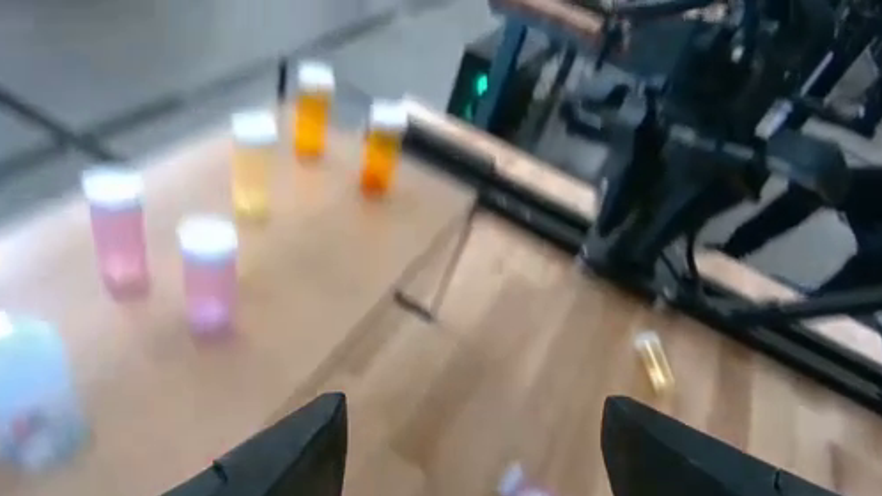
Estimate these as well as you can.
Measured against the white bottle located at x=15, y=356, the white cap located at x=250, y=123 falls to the right in the image.
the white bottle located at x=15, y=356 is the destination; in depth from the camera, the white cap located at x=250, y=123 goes closer
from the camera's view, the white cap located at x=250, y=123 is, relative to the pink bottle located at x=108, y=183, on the right.
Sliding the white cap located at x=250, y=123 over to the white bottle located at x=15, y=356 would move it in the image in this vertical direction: down.
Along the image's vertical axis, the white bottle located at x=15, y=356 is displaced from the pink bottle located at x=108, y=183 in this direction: down.
